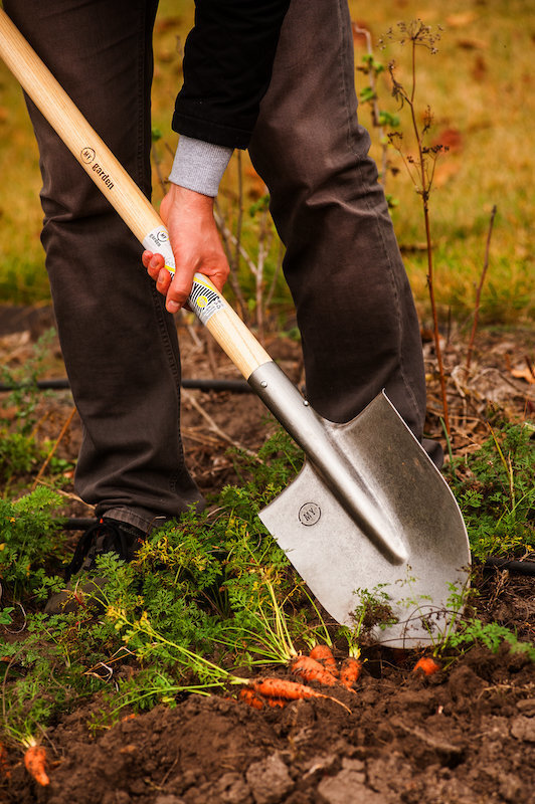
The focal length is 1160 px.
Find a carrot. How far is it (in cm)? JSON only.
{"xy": [289, 690], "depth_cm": 121.2}
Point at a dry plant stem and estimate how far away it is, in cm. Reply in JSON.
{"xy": [427, 227], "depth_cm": 155.3}
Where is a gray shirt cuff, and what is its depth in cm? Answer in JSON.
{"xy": [199, 165], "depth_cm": 136.0}
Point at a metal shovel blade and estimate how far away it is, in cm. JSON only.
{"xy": [366, 557], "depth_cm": 135.5}
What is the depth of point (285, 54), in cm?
138.7
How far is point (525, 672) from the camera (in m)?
1.213
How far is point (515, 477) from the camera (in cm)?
150.1
